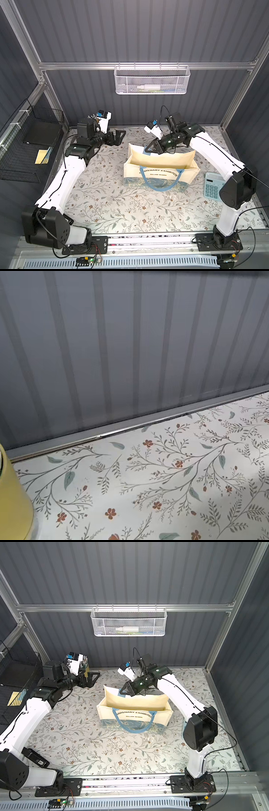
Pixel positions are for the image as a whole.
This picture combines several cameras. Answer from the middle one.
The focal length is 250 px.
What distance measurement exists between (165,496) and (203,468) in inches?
3.69

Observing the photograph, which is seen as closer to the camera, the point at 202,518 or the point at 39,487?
the point at 202,518

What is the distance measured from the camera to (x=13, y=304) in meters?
0.372

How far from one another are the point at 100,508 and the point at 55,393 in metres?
0.195

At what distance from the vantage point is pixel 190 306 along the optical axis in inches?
17.31

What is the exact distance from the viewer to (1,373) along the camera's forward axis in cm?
42.8

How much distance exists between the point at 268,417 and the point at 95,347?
16.47 inches

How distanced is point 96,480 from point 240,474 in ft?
0.883

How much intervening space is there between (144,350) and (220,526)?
32.1cm

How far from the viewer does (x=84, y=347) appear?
43.7 centimetres

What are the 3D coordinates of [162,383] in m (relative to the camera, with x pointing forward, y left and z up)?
(0.542, -0.064, 0.042)

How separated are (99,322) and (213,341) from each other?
22.9 cm

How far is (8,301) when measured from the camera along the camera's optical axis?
1.206 feet

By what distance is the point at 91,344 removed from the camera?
43.8 cm

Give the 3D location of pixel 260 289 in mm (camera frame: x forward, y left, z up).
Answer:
(456, -247, 216)

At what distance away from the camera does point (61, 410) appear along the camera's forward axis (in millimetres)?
508

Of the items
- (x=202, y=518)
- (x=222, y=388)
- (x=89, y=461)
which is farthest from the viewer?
(x=222, y=388)

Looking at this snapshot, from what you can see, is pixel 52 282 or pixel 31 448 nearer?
pixel 52 282

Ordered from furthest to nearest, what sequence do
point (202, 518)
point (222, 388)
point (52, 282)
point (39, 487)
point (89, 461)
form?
point (222, 388) → point (89, 461) → point (39, 487) → point (202, 518) → point (52, 282)

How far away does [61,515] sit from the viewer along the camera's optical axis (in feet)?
1.385

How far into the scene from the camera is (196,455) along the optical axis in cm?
48.9

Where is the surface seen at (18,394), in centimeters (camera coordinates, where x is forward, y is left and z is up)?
(45.8, 16.8, 1.4)

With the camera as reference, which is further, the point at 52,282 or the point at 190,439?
the point at 190,439
